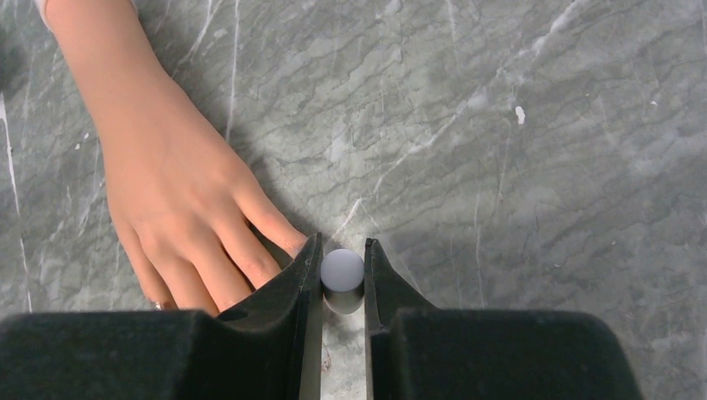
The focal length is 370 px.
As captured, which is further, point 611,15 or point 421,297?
point 611,15

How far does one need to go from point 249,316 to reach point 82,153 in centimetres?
25.0

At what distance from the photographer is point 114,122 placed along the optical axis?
0.188 metres

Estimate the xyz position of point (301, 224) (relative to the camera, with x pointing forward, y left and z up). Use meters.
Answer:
(0.193, 0.027, -0.013)

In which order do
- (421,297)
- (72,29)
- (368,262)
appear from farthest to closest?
(72,29), (368,262), (421,297)

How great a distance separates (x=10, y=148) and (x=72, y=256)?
0.350ft

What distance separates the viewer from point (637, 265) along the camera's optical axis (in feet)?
0.470

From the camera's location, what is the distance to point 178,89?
0.662 ft

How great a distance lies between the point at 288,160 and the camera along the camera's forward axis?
19.8 cm

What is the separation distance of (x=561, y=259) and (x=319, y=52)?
0.508 ft

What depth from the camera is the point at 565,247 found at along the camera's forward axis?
15.2cm

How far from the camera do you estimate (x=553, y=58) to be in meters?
0.157

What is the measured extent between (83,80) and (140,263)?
0.103 m

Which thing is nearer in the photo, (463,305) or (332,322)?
(463,305)

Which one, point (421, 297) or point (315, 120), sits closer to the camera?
point (421, 297)

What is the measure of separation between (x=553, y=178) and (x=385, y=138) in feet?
0.253

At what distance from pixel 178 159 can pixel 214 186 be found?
0.074 ft

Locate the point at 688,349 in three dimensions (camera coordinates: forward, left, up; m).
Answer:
(0.137, -0.128, -0.057)

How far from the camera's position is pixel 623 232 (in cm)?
14.5

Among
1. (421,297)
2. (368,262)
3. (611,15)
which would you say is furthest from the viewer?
(611,15)

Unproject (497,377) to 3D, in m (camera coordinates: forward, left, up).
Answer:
(0.030, -0.012, -0.015)

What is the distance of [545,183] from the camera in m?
0.156

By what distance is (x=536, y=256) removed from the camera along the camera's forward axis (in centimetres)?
15.6
